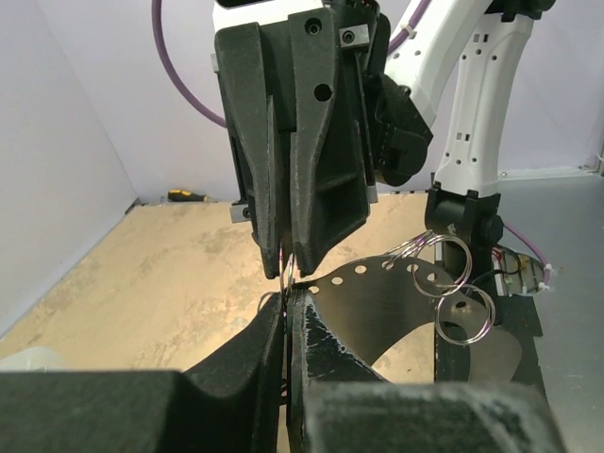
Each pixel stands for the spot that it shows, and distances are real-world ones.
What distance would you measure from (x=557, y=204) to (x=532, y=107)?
175 mm

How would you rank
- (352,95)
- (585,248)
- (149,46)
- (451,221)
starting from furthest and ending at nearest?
1. (149,46)
2. (585,248)
3. (451,221)
4. (352,95)

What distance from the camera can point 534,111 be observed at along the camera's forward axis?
0.694 meters

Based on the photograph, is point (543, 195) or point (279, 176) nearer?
point (279, 176)

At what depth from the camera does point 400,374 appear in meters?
0.479

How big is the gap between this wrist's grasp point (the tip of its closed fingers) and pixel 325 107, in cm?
7.7

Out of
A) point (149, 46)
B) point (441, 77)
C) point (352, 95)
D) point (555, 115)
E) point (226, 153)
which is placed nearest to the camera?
point (352, 95)

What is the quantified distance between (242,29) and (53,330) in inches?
27.06

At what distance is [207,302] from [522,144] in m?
0.628

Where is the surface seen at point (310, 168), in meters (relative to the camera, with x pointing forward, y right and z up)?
(0.158, 0.003, 0.023)

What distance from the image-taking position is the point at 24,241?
2.541ft

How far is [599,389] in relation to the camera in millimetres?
404

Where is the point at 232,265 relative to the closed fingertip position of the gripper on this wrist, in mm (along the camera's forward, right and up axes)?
(576, -120, -44)

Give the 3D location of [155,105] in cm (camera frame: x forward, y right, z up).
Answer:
(89.5, -32.1, 26.5)

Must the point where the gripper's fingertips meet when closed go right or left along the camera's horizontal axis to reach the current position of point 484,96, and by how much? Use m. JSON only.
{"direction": "right", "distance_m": 0.203}

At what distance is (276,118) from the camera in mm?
172

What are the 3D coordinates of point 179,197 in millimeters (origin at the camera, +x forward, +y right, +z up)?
(1012, -302, 71)

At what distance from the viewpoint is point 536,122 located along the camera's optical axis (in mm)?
704

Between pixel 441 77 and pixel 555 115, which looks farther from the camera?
pixel 555 115

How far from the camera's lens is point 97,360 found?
602mm

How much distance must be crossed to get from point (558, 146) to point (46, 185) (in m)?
0.987

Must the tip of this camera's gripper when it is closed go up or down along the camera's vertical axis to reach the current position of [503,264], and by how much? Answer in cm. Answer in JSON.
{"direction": "down", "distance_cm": 2.8}

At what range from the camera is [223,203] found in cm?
93.0

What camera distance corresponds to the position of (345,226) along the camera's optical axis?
0.181 m

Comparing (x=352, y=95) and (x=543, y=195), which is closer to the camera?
(x=352, y=95)

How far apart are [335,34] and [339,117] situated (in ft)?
0.118

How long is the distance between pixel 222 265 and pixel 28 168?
426mm
